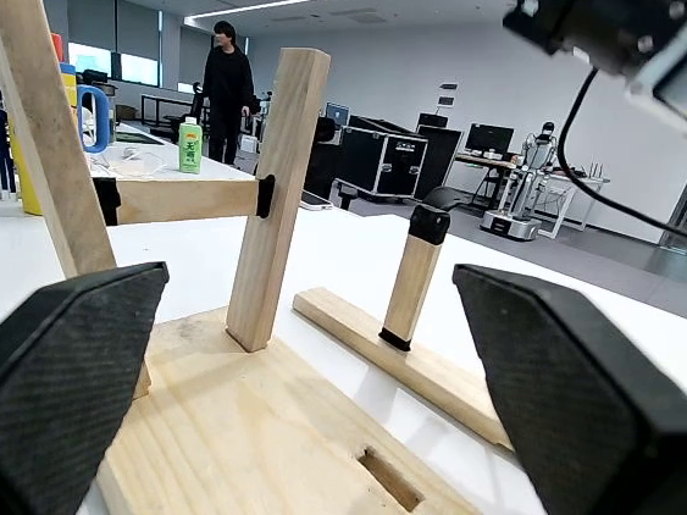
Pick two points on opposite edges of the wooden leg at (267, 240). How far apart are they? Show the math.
Real size ≈ 21.2 cm
Edge pixels: (245, 348), (307, 50)
Apparent size = √((307 - 245)² + (348 - 50)²) = 304 px
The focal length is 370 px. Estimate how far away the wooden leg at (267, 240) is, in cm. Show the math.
Distance = focal length · real size / apparent size = 370 · 21.2 / 304 = 25.8 cm
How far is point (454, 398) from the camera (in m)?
0.272
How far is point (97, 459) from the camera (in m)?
0.067
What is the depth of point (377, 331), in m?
0.337
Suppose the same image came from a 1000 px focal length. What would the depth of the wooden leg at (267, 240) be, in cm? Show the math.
Distance = focal length · real size / apparent size = 1000 · 21.2 / 304 = 69.7 cm
